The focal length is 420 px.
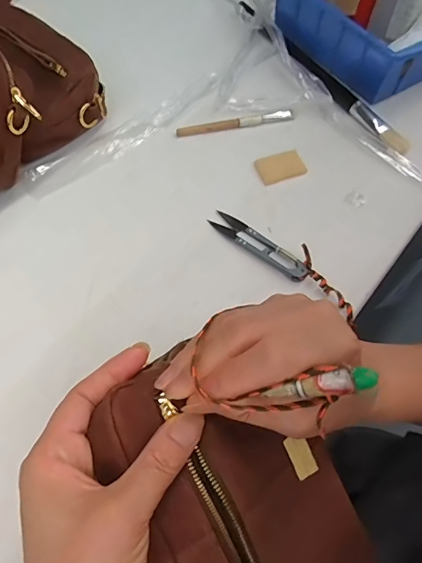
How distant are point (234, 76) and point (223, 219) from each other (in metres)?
0.20

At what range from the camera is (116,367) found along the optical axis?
0.770ft

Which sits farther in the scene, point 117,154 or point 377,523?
point 117,154

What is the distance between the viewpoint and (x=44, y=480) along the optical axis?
0.19m

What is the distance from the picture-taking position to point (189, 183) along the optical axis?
1.398 ft

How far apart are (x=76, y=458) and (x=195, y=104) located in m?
0.39

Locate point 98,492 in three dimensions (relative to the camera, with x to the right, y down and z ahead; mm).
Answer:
(-52, 97, 192)

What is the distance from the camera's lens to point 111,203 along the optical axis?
419 millimetres

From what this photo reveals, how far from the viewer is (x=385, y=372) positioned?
273 millimetres

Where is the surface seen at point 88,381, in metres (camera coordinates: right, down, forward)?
(-0.067, 0.054, 0.228)

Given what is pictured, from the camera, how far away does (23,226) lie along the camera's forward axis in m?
0.41

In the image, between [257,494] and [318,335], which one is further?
[257,494]

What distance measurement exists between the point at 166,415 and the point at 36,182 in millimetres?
306

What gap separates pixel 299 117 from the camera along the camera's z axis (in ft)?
1.53

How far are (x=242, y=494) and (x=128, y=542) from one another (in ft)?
0.23

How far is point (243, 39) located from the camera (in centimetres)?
53.2

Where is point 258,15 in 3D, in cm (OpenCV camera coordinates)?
(5.6, -31.9, 51.8)

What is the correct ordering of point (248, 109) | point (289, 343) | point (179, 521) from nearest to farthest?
point (289, 343)
point (179, 521)
point (248, 109)

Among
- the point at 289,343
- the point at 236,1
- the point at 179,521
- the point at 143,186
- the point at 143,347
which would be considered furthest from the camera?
the point at 236,1

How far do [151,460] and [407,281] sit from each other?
0.41 m

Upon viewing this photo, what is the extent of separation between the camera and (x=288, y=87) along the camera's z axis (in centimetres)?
49.2

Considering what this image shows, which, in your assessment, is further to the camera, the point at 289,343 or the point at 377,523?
the point at 377,523

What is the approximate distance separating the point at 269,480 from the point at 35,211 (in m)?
0.32
